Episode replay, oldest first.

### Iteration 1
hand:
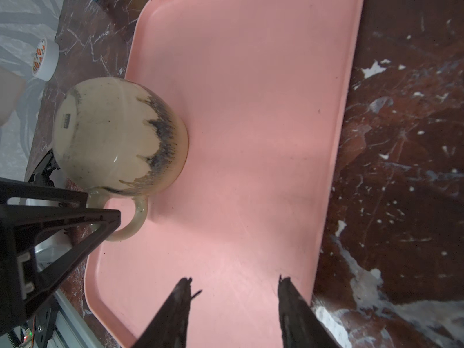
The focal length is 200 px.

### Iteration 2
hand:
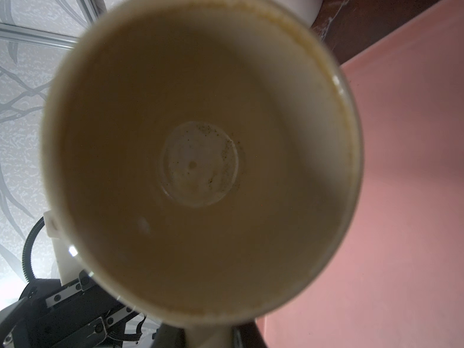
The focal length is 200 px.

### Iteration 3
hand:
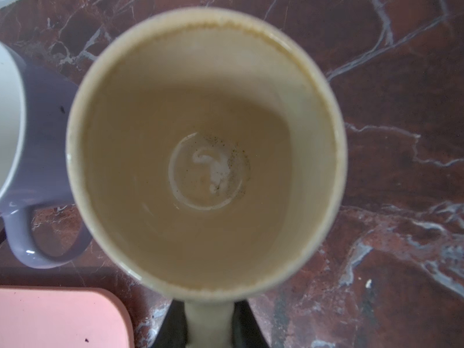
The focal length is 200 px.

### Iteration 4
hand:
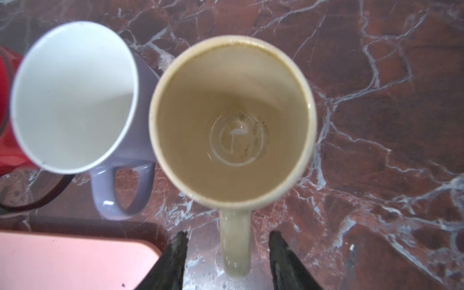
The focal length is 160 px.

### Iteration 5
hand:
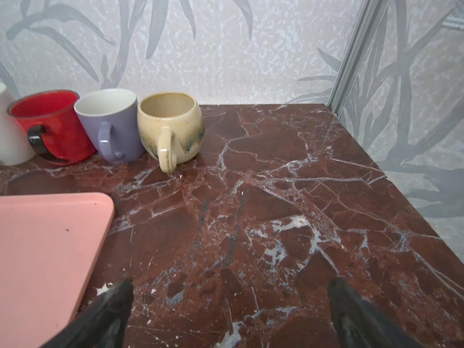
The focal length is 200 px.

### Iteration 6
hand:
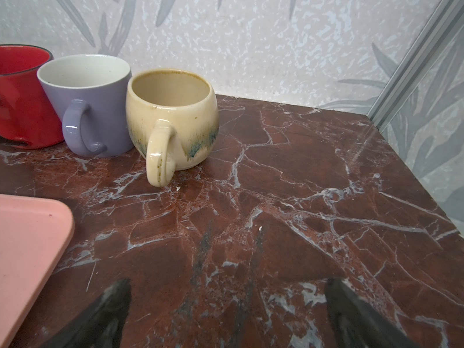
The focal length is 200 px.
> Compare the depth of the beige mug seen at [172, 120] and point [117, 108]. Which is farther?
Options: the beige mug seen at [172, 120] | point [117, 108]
point [117, 108]
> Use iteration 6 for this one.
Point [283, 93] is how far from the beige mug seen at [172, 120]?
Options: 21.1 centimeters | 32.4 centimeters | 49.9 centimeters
32.4 centimeters
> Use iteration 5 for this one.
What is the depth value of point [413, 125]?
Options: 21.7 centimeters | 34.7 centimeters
34.7 centimeters
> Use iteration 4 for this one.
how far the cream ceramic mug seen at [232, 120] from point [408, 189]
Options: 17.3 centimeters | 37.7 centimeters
17.3 centimeters
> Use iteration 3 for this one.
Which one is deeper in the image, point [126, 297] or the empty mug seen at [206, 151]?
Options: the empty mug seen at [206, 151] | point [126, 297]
point [126, 297]
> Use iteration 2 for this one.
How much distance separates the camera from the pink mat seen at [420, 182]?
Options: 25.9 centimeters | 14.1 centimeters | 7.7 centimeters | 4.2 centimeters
14.1 centimeters
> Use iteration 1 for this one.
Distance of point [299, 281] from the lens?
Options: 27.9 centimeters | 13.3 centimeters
13.3 centimeters
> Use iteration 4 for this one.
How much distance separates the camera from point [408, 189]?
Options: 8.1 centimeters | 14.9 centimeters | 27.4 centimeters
14.9 centimeters
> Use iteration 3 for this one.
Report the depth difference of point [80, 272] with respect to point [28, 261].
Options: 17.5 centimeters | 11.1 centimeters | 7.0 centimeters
7.0 centimeters
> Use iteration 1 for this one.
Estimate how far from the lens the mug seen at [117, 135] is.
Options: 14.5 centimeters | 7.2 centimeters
14.5 centimeters
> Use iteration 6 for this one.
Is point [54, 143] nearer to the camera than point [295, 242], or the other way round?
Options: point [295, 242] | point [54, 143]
point [295, 242]
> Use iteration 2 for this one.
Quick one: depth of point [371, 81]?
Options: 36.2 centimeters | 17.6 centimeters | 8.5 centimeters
17.6 centimeters
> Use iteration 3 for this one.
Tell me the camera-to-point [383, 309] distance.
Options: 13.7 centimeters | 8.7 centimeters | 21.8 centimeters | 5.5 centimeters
13.7 centimeters
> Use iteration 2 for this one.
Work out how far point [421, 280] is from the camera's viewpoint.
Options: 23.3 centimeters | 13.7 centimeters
13.7 centimeters
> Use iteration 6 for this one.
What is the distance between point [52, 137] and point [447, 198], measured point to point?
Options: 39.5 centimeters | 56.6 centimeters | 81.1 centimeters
56.6 centimeters
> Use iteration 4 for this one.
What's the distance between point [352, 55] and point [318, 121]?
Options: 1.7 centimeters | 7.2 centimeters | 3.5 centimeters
7.2 centimeters
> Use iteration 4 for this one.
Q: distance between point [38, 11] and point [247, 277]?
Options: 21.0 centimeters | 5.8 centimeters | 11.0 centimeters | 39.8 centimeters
39.8 centimeters
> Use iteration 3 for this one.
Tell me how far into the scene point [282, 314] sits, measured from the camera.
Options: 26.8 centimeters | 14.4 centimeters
14.4 centimeters
